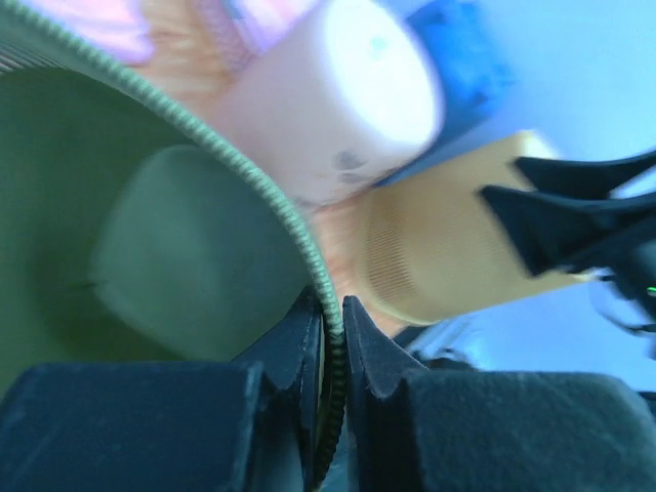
Range to the spot at column 111, row 222?
Options: 194 mm | 90 mm
Answer:
194 mm
From where this photo was taken, how far away is the spot at column 452, row 183?
Options: 590 mm | 404 mm | 277 mm
Answer:
590 mm
Which one is deeper in the image, the spot at column 481, row 87 or the spot at column 30, row 387?
Options: the spot at column 30, row 387 | the spot at column 481, row 87
Answer:
the spot at column 481, row 87
